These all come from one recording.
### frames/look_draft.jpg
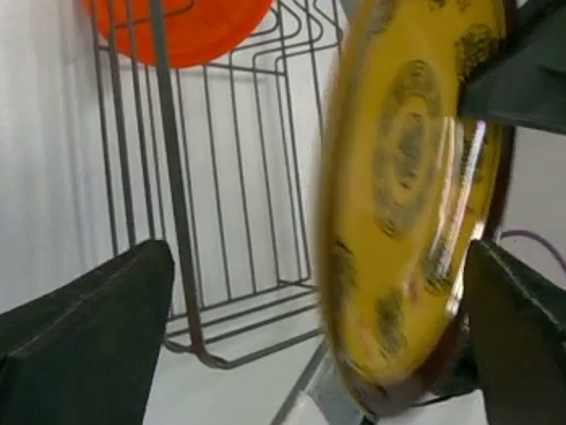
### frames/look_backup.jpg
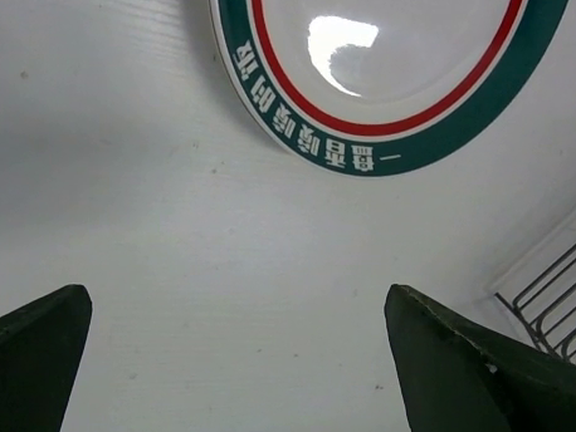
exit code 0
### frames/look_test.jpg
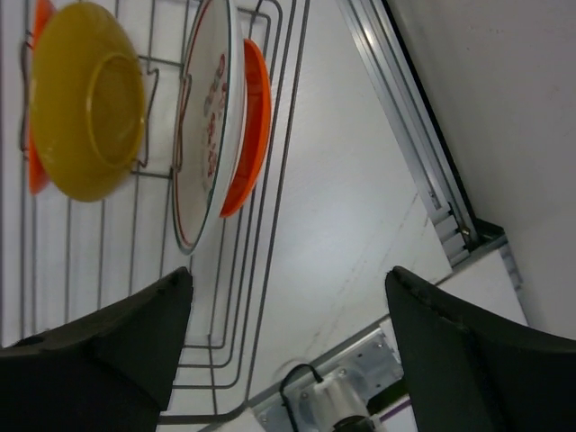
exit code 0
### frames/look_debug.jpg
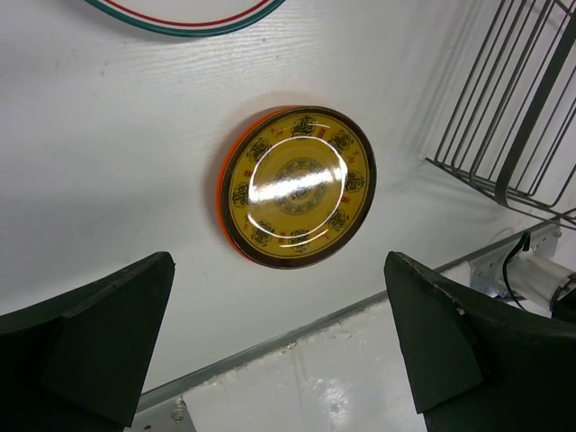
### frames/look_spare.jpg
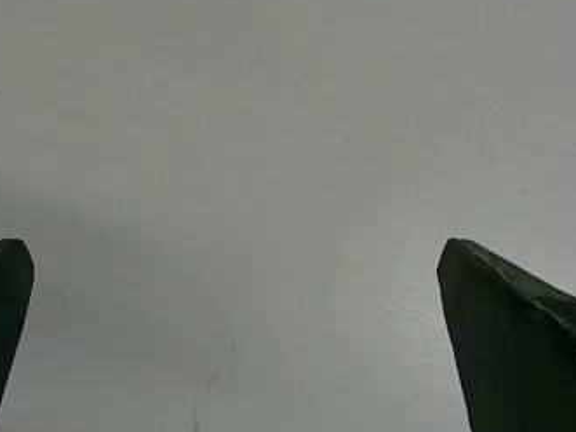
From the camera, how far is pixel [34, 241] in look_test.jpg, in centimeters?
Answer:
35.7
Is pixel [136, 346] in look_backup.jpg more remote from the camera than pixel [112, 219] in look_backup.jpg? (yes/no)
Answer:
Yes.
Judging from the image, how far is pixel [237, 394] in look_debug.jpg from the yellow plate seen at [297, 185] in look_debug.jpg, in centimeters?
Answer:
24.6
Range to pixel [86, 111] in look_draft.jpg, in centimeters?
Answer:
44.3
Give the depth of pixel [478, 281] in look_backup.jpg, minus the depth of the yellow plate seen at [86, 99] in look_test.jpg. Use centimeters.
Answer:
16.0
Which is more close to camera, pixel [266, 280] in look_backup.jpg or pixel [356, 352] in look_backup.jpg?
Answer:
pixel [266, 280] in look_backup.jpg
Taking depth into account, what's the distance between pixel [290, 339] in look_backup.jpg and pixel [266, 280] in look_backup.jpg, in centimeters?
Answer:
5.6
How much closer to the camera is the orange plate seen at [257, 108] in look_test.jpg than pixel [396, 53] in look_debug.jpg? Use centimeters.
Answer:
7.4
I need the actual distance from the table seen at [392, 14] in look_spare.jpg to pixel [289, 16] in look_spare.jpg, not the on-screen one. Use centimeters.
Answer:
6.8
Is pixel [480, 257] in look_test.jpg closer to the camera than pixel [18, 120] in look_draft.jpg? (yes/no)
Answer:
No.
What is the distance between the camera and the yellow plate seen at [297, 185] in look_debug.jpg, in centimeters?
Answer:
32.0
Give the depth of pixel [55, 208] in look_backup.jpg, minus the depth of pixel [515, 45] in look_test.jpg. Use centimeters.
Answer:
-6.6
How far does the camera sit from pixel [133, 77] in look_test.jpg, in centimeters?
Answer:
29.3
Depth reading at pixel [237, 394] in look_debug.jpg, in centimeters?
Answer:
39.1
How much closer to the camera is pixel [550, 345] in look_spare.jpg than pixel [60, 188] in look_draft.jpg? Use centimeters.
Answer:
32.8
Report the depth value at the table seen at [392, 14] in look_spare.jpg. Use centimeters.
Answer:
44.9
